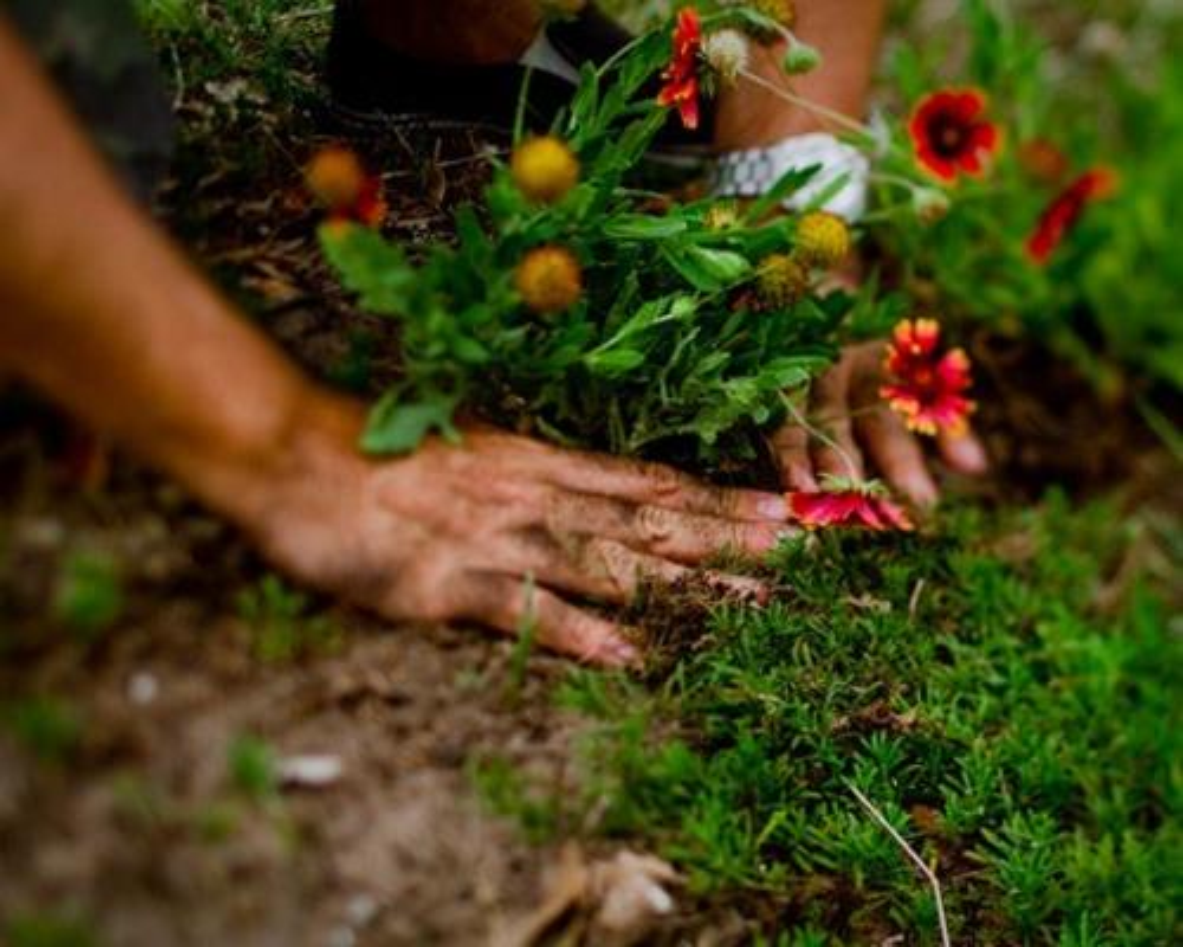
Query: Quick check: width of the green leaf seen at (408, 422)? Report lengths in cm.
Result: 2
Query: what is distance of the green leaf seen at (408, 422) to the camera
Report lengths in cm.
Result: 75
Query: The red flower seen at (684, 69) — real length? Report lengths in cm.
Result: 4
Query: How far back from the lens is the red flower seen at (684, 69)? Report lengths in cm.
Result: 88
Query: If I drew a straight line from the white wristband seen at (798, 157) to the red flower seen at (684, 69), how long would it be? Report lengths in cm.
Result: 15
